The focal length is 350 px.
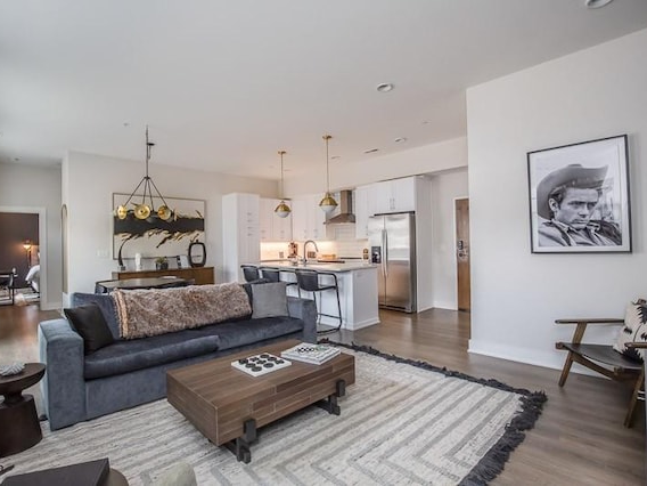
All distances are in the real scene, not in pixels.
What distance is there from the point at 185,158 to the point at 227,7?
181 inches

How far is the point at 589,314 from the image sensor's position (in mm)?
3353

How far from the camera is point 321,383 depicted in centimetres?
247

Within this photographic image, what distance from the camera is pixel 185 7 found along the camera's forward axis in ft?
8.23

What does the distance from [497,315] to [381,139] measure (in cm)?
334

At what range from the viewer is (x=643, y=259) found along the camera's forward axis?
3097mm

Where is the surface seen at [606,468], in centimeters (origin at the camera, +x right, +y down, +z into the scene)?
(157, 125, 202)

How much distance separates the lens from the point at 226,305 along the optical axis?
380 centimetres

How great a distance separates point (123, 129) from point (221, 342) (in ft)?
11.9

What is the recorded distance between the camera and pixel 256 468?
2.00 meters

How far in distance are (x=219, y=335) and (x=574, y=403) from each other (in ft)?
9.79

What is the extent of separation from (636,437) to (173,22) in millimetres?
4287

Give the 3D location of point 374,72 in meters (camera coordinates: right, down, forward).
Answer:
(0.51, -1.71, 3.58)

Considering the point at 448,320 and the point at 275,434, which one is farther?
the point at 448,320

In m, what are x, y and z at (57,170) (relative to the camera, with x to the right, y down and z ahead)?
(-5.71, -1.55, 7.42)

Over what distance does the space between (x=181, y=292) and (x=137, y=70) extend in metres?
2.20

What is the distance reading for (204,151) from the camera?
6248mm

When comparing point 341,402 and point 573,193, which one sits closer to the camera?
point 341,402

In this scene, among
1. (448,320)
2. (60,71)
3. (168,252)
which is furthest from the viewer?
(168,252)

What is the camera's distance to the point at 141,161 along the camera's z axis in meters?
6.82

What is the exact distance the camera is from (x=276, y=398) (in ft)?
7.22

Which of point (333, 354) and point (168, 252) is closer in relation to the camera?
point (333, 354)

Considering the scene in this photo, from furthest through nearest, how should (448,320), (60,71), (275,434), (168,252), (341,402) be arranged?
(168,252), (448,320), (60,71), (341,402), (275,434)
